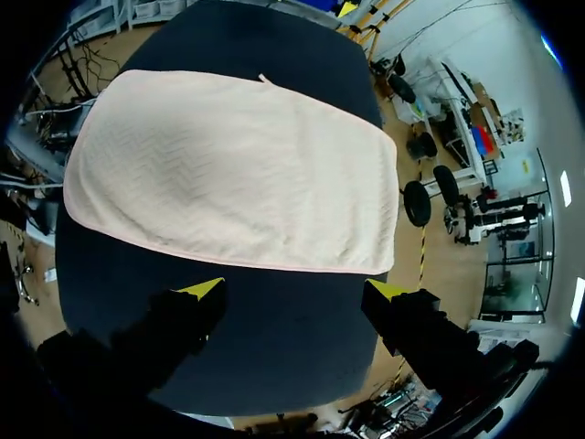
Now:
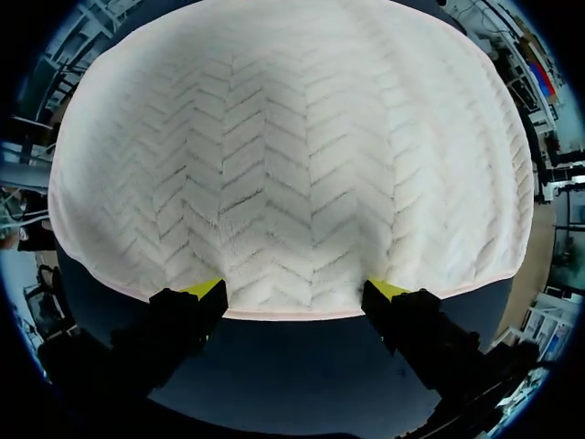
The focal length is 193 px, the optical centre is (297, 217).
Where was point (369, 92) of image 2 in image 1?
[289, 178]
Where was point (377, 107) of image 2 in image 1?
[291, 185]
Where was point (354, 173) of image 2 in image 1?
[275, 213]
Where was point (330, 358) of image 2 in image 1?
[261, 295]
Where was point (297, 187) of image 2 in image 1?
[253, 215]
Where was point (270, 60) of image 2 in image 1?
[250, 153]
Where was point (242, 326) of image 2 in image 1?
[222, 273]
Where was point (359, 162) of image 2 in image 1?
[278, 209]
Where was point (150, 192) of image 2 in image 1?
[184, 204]
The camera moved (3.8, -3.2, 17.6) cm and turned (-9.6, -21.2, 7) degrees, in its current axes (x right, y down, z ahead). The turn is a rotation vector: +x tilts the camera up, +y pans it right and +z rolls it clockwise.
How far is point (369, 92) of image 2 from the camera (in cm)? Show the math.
In image 1: (289, 178)
Lens distortion: too large to triangulate
Estimated depth ≈ 10.8 cm
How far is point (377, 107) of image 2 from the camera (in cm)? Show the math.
In image 1: (291, 185)
Lens distortion: too large to triangulate
Estimated depth ≈ 10.8 cm
